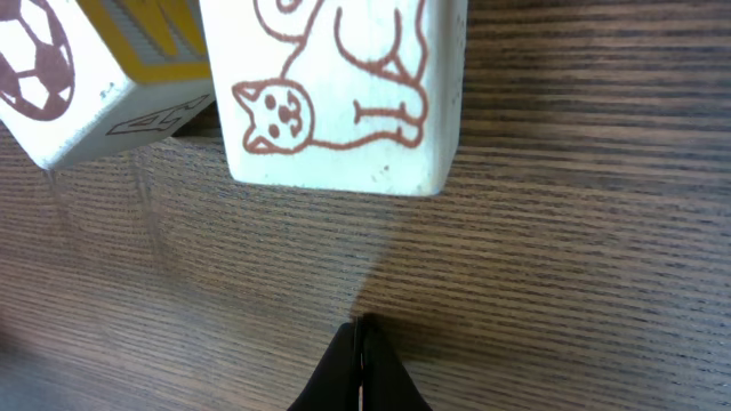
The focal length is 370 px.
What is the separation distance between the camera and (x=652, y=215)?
6.7 cm

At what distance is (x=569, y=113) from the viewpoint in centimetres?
6.5

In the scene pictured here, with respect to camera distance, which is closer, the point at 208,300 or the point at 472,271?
the point at 472,271

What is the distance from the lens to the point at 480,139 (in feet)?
0.233

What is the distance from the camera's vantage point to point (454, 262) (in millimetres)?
82

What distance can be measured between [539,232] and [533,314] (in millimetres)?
20

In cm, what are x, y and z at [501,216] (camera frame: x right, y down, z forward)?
(2.9, 0.2, 7.5)

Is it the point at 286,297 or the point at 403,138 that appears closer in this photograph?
the point at 403,138

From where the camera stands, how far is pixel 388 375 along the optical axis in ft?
0.213

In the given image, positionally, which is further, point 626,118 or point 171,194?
point 171,194

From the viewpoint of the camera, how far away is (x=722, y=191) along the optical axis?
0.206 feet

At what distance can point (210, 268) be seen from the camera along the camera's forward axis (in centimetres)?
10.6

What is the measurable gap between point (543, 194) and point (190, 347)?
0.384ft

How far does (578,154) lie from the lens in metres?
0.067

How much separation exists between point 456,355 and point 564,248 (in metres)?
0.038

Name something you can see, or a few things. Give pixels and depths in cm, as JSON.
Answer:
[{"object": "cat cube", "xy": [337, 93], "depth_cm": 4.4}, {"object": "soccer-ball cube", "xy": [57, 69], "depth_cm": 5.5}]

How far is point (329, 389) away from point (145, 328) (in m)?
0.096

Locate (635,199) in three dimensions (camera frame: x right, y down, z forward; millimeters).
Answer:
(50, -1, 67)
